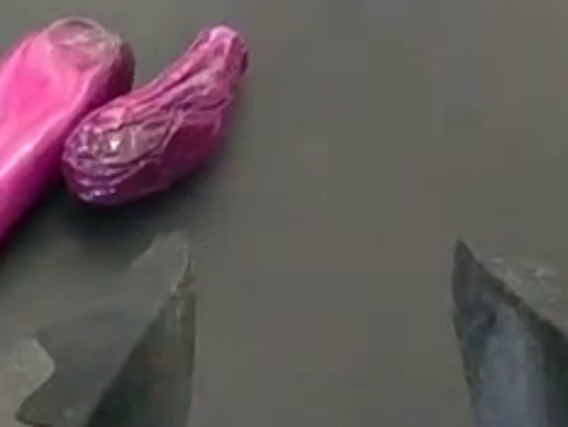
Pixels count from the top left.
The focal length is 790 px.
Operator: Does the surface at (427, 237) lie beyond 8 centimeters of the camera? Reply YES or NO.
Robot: YES
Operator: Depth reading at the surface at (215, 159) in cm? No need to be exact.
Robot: approx. 18 centimeters
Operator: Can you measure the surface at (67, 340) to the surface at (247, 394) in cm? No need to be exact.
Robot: approx. 8 centimeters
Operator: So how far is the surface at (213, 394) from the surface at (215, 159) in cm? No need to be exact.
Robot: approx. 5 centimeters
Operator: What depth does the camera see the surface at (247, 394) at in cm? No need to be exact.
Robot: approx. 15 centimeters
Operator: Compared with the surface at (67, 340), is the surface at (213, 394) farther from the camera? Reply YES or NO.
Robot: YES
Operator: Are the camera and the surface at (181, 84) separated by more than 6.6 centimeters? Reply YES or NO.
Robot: YES
